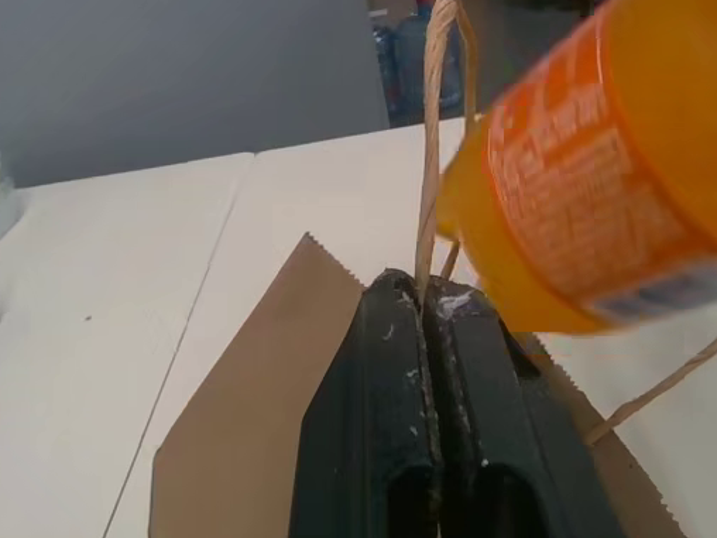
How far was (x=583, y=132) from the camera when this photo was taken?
10.0 centimetres

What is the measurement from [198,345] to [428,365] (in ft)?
1.101

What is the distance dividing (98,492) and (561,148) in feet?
1.009

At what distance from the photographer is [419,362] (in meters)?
0.069

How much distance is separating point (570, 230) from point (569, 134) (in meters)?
0.019

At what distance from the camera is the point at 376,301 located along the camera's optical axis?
0.261 ft

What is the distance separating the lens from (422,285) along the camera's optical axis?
0.090m

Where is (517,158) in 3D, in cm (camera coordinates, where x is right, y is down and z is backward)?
(3.4, -2.3, -11.6)

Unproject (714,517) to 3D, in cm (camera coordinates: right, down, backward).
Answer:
(14.8, 10.4, -22.9)

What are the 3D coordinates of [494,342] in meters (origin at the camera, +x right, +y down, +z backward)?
(0.018, 0.010, -0.072)

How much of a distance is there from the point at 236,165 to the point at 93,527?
15.09 inches

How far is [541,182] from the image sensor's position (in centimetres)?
11.1

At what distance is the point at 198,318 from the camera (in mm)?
404

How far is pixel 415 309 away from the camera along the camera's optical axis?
3.16 inches

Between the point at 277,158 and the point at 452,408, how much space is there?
0.538 meters

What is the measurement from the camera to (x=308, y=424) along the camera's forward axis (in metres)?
0.067

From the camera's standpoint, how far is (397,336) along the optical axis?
0.073 metres
